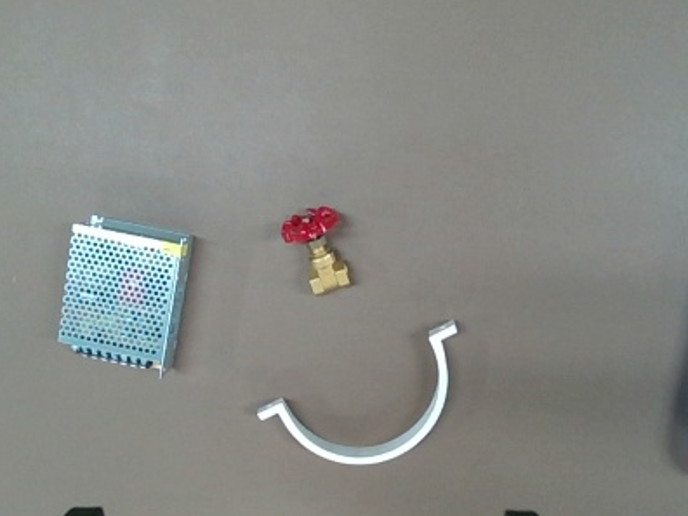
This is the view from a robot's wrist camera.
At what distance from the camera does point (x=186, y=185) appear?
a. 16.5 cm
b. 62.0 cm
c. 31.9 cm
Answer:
b.
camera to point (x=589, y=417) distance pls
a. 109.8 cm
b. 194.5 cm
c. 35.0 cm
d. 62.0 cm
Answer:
d.
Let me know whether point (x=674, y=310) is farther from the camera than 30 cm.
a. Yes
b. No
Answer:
a.
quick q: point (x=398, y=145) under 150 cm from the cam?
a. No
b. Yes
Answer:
b.
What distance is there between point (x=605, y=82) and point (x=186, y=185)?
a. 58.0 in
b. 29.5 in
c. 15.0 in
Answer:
c.
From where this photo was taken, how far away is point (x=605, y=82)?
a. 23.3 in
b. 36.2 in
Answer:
a.
